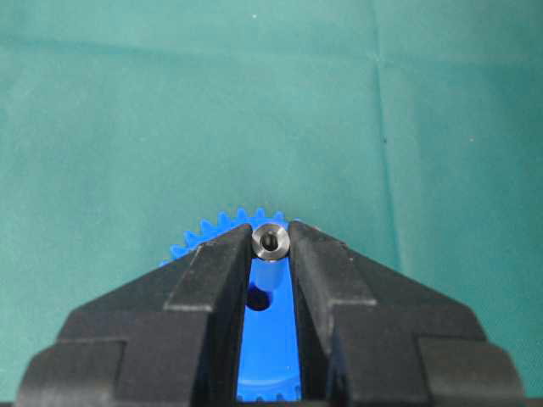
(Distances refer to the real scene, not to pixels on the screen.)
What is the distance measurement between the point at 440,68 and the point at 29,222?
0.789 feet

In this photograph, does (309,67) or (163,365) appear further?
(309,67)

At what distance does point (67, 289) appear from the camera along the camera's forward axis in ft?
0.843

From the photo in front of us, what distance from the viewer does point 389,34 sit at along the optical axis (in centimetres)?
32.6

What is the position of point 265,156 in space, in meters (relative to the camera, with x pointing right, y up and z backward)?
(-0.001, 0.029, -0.291)

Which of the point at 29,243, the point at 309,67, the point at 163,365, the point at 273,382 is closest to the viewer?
the point at 163,365

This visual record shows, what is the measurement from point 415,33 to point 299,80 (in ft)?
0.262

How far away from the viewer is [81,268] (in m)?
0.261

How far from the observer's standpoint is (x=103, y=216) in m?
0.270

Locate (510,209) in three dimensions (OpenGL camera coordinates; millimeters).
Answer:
(131, 1, -298)

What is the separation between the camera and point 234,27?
31.5 cm

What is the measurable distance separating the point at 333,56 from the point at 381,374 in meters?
0.268

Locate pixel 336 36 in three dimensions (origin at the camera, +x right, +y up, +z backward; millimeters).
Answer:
(40, 102, -321)

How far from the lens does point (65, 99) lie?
11.34 inches

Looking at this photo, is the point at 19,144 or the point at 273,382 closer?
the point at 273,382

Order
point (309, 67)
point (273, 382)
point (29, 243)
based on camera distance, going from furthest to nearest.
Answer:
1. point (309, 67)
2. point (29, 243)
3. point (273, 382)

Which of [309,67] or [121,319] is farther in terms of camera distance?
[309,67]

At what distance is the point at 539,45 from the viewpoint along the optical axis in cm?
33.7

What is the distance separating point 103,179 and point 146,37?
8.7 centimetres

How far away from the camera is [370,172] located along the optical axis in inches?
11.62

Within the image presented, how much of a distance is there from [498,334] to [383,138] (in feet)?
0.384

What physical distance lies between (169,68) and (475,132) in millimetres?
175

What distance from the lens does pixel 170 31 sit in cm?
30.9
